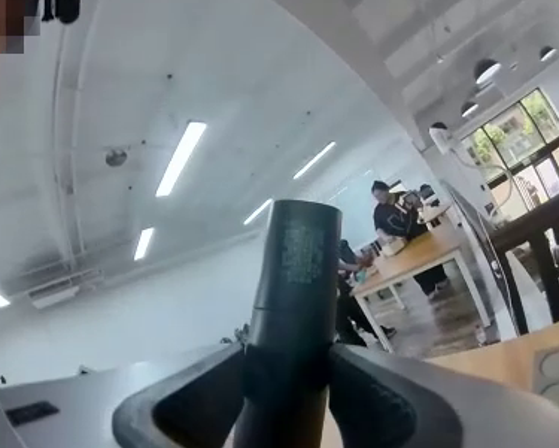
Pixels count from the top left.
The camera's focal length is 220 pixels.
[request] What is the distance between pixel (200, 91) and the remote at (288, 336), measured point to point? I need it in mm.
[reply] ~3214 mm
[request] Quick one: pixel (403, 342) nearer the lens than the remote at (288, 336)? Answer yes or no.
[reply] No
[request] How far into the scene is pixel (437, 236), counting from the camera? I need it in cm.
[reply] ~182.9 cm
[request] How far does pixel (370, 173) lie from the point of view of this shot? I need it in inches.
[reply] ~196.4 in
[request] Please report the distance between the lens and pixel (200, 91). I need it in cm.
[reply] ~260.3 cm
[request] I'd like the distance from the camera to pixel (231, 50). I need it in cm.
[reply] ~228.0 cm
